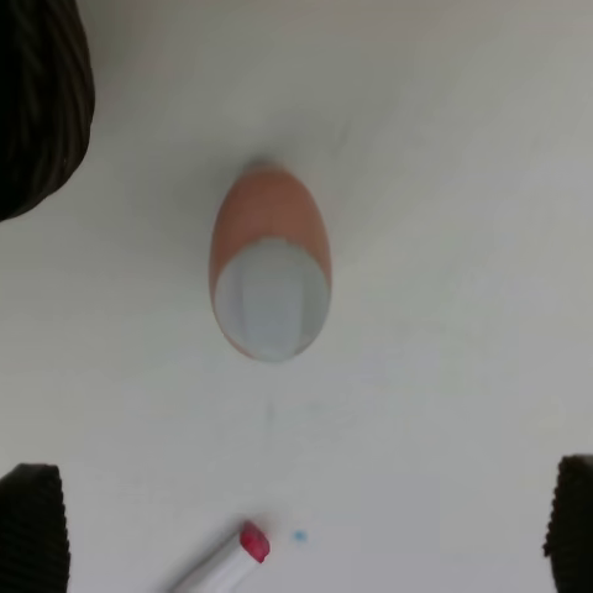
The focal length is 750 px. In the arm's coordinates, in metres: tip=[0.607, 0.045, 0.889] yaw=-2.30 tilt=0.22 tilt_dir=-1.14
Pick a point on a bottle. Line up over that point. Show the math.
Bottle: pixel (271, 262)
Going straight down, the gripper lands at: (257, 297)
Offset right in the picture ≈ -0.002 m
Offset up in the picture ≈ 0.029 m
Picture right, in the arm's axes = (cos(yaw), sin(yaw)) = (cos(-2.30), sin(-2.30)) = (-0.666, -0.746)
Picture up, in the arm's axes = (-sin(yaw), cos(yaw)) = (0.746, -0.666)
Move = offset right · picture right + offset up · picture up = -0.002 · (-0.666, -0.746) + 0.029 · (0.746, -0.666) = (0.023, -0.018) m
New position = tip + move = (0.607, 0.045) + (0.023, -0.018) = (0.630, 0.027) m
Distance to move = √(0.023² + (-0.018)²) = 0.029 m
Lined up to begin with (within 0.02 m)? 0.029 ≥ 0.02, so no
